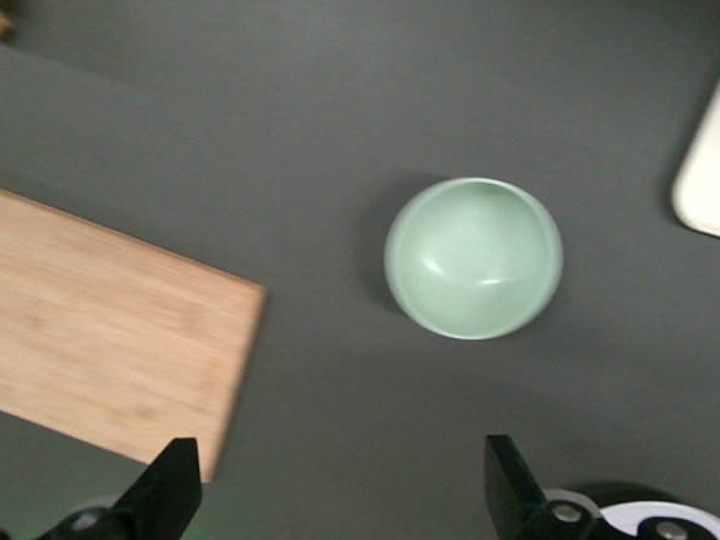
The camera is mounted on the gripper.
In this picture, how far from the camera is the point at (231, 184) (centimetres)? No need to be exact. Leave out the unit.
46
Is distance camera to the point at (356, 217) smaller than 20 cm? Return a boolean.
False
I'm wondering how far the point at (231, 184) is from the point at (275, 269). I need it in centimetres. No need to be exact. Leave out the unit.
9
What's the distance from my viewpoint to the point at (233, 348) (centimetres)? No need to be exact. Leave out the unit.
49
If you measured straight from the point at (233, 348) to the point at (199, 6) with a ruler, what would you get (centimetres)? No need to be exact. Leave out the unit.
31
Give me the range from the camera to the point at (530, 326). I need it in centimetres. No need to be exact. Leave out the unit.
46
What depth would a depth sensor at the camera report for the point at (275, 269) (centimetres)? No need to be exact. Leave out the unit.
47
So is the point at (199, 6) further from the camera than 79 cm, would you say? Return a boolean.
False
